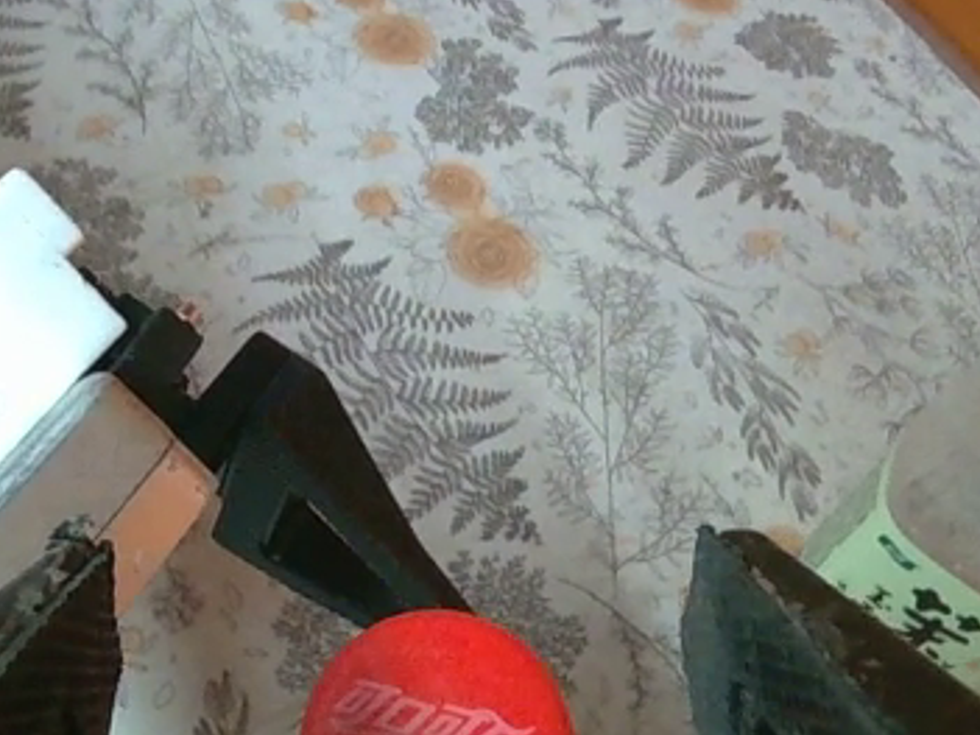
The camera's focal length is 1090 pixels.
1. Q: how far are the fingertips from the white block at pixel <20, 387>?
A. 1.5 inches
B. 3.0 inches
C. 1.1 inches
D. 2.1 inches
B
